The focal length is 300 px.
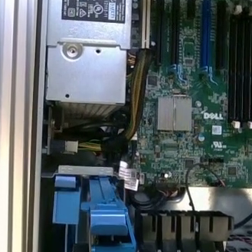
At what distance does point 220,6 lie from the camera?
410 mm

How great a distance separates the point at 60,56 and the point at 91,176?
3.85 inches

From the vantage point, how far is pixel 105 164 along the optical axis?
0.315 metres

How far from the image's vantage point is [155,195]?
0.377 meters

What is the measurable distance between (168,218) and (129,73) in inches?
6.47

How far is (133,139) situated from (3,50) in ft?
0.697

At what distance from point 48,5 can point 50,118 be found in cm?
8.9

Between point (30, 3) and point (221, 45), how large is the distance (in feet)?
0.845

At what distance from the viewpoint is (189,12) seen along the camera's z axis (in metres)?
0.403

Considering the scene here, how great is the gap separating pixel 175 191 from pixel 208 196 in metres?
0.048

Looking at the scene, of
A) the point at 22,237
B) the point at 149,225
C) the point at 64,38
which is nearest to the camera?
the point at 64,38

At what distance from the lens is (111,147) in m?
0.313

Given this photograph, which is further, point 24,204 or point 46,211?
point 24,204

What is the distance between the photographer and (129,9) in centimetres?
24.2

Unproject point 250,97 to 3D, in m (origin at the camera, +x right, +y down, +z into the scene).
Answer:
(0.159, -0.036, 0.410)

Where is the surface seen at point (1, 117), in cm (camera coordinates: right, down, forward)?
(-16.3, -1.1, 38.0)

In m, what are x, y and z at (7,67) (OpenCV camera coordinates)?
(-0.157, -0.077, 0.385)

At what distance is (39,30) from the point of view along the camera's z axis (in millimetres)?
227

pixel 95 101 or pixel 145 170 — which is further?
pixel 145 170

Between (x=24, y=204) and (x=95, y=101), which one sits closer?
(x=95, y=101)

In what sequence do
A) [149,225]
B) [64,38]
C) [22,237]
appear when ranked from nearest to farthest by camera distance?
[64,38] < [149,225] < [22,237]

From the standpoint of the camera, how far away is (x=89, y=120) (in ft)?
1.073

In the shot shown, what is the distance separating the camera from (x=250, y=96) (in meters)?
0.410
